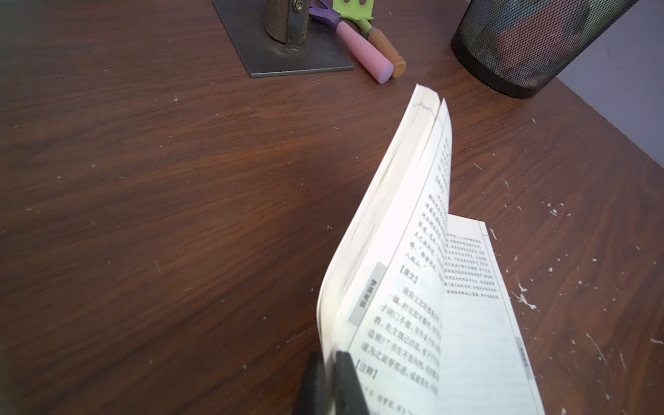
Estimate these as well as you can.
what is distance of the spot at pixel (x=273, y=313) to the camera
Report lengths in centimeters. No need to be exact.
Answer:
16 centimeters.
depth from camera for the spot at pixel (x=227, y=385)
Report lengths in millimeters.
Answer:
141 millimeters.
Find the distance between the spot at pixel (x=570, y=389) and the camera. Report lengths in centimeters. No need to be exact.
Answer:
19 centimeters.
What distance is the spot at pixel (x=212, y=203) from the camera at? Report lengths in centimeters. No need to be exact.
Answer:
19 centimeters.
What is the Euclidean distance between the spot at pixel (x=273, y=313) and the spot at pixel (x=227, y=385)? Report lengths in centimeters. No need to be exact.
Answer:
5 centimeters.
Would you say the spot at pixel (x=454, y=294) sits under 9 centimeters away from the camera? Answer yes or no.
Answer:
No.
